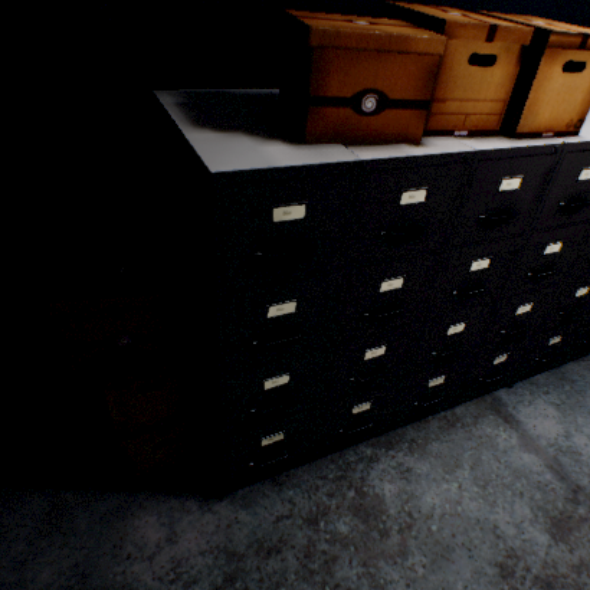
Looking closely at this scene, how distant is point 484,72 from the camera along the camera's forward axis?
1.30m

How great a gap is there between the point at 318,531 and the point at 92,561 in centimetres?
79

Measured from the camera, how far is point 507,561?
5.55 ft

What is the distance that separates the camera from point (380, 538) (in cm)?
174

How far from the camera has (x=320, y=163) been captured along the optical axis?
113cm

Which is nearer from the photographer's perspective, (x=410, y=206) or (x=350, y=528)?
(x=410, y=206)

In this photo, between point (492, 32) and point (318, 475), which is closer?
point (492, 32)

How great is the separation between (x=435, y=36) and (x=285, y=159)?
1.62ft

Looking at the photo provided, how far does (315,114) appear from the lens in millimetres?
1191

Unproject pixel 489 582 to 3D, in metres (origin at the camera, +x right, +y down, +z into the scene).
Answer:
(0.71, 1.03, 1.63)

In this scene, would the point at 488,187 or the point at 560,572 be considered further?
the point at 560,572

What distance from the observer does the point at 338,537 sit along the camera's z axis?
174 centimetres

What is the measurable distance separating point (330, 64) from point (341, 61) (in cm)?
3

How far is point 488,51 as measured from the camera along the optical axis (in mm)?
1268

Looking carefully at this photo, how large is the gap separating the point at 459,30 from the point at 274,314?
93 centimetres

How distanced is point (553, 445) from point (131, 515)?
73.6 inches

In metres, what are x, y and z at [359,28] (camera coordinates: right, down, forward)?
(0.16, -0.66, 1.12)

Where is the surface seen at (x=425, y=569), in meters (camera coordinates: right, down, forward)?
(0.48, 0.99, 1.66)

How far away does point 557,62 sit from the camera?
4.33ft

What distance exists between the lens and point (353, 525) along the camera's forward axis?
1773mm

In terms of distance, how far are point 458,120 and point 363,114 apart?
357 mm

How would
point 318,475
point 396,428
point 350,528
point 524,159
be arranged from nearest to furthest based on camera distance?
1. point 524,159
2. point 350,528
3. point 318,475
4. point 396,428

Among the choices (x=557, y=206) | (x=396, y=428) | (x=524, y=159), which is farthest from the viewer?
(x=396, y=428)
